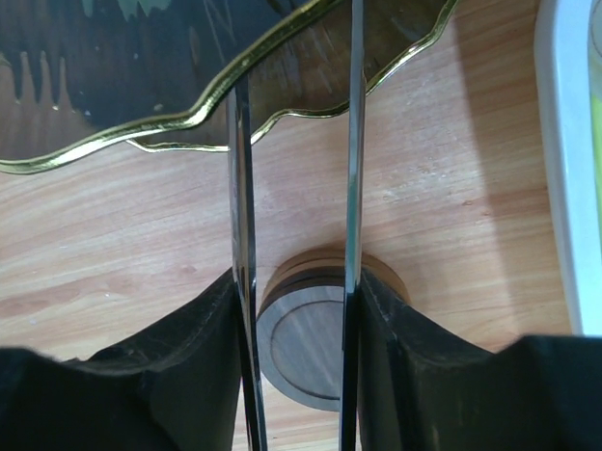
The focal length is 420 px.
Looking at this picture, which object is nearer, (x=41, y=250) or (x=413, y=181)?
(x=413, y=181)

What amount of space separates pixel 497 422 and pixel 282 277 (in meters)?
0.199

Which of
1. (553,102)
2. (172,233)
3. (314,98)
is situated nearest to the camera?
(553,102)

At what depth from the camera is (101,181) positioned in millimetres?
235

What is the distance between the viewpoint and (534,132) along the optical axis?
195mm

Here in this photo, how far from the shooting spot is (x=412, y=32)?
0.501 ft

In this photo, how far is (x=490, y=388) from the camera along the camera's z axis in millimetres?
41

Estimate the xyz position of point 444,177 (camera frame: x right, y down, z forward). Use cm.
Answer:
(7.2, -2.4, 20.9)

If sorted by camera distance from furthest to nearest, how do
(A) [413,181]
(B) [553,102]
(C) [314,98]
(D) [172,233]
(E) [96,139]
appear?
(D) [172,233]
(A) [413,181]
(C) [314,98]
(B) [553,102]
(E) [96,139]

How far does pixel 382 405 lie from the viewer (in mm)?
75

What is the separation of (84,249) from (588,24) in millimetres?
266

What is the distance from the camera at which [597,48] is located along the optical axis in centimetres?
11.9

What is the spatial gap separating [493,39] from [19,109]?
18.4 cm

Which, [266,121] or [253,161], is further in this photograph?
[253,161]

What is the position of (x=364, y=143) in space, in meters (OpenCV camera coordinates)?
(0.031, -0.041, 0.205)

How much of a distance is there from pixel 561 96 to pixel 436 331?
7.8 centimetres

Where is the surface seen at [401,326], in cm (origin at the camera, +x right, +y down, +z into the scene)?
(2.2, 2.2, 8.9)

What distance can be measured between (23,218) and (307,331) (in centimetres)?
18.8

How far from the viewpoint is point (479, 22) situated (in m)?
0.179

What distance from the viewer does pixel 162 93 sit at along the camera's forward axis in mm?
65

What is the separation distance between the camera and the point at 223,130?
175 mm

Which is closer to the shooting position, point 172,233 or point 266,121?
point 266,121

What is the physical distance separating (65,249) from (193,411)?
23.0cm
